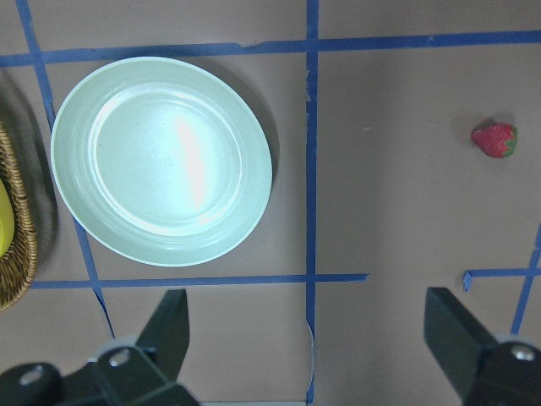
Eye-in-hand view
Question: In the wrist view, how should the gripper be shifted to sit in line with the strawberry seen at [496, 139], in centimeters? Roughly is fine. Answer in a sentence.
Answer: The alignment correction needed for the strawberry seen at [496, 139] in the tool frame is 17 cm right and 5 cm up.

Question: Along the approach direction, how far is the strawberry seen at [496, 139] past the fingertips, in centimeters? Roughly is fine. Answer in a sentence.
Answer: To be level with the strawberry seen at [496, 139], the gripper must still advance 20 cm.

